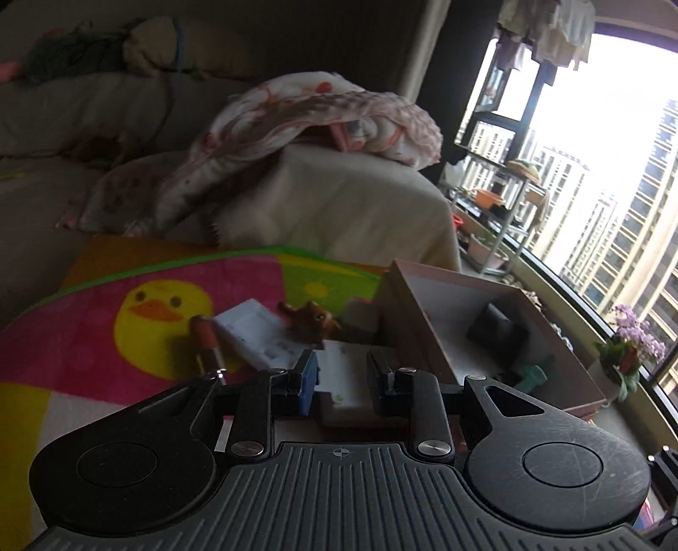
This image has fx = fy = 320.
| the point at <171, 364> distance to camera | 0.204 metres |
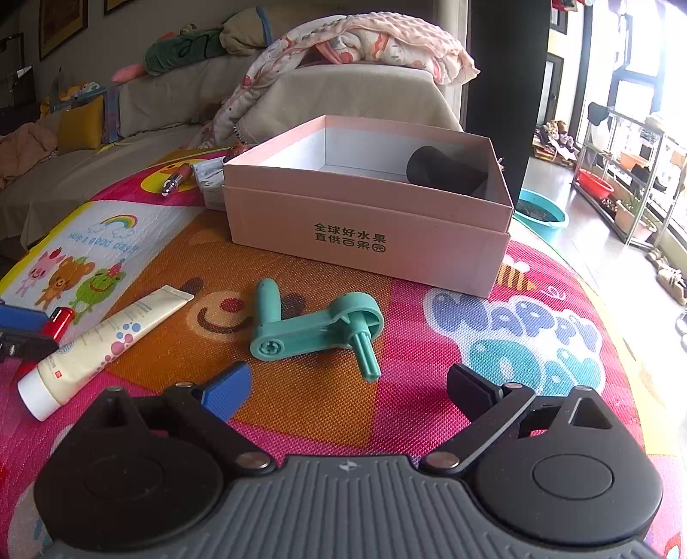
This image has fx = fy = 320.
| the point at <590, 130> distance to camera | 1.717 metres |
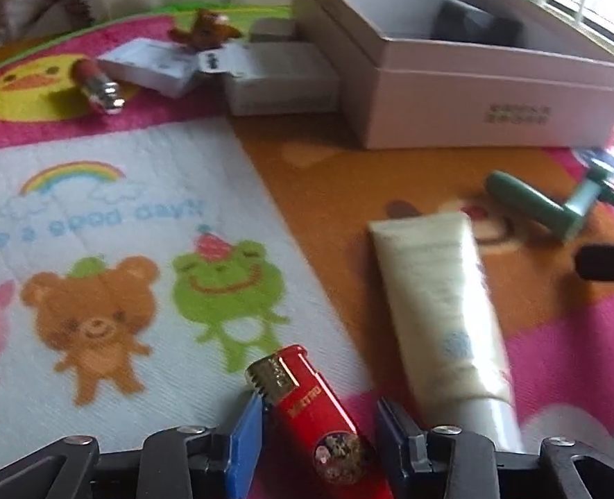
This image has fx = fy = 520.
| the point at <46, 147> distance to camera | 0.269 metres |
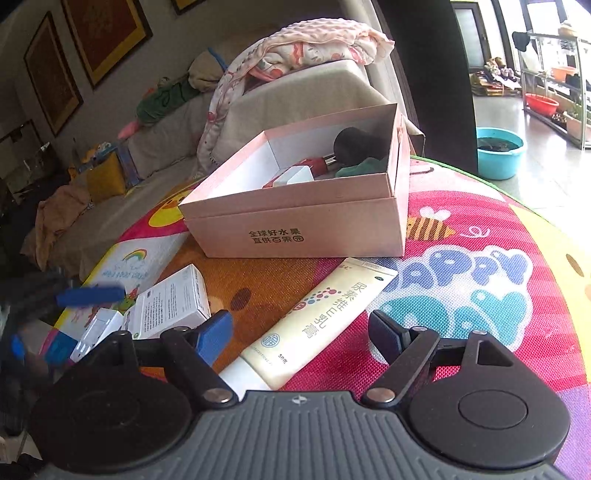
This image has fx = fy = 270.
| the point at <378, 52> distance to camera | 0.500 metres |
